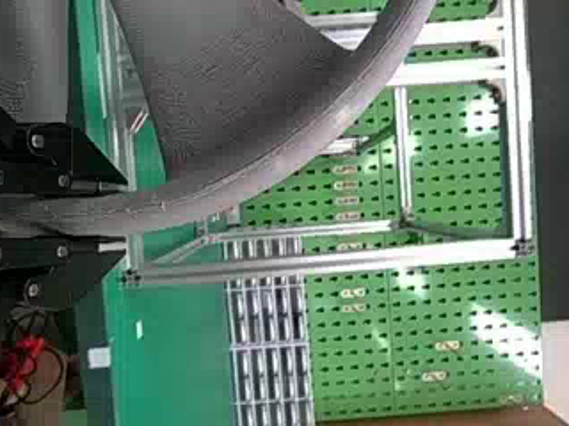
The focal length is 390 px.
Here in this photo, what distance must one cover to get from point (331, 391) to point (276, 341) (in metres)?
0.34

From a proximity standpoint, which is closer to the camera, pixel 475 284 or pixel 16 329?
pixel 16 329

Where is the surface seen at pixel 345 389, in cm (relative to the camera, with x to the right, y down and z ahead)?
(20.4, 58.9, 126.9)

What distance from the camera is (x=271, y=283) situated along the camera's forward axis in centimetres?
109.3

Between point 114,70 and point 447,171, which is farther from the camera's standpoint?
point 447,171

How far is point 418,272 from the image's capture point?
1.26 metres

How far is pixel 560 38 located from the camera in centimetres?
129.4

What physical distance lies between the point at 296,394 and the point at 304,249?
0.43 meters

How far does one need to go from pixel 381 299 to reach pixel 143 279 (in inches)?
39.04

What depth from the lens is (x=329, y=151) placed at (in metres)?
1.19

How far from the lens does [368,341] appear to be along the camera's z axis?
4.146ft

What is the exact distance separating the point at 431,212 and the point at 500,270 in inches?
12.03

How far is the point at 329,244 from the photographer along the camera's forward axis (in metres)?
1.25

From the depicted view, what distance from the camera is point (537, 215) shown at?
131.9 cm

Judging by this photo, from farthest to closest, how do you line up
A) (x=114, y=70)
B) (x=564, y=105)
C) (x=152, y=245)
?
1. (x=564, y=105)
2. (x=152, y=245)
3. (x=114, y=70)

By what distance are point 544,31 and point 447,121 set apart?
0.48 m

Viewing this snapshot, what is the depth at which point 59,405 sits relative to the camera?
850mm

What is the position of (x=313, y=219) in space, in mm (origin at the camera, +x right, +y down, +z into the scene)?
(94, 20, 1244)

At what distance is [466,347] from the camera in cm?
126.9

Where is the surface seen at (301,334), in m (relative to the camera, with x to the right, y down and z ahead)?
(0.048, 0.349, 1.097)

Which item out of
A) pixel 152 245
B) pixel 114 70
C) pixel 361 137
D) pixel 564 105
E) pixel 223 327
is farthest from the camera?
pixel 564 105

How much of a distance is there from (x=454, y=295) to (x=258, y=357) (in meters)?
0.67

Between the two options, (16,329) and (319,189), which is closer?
(16,329)
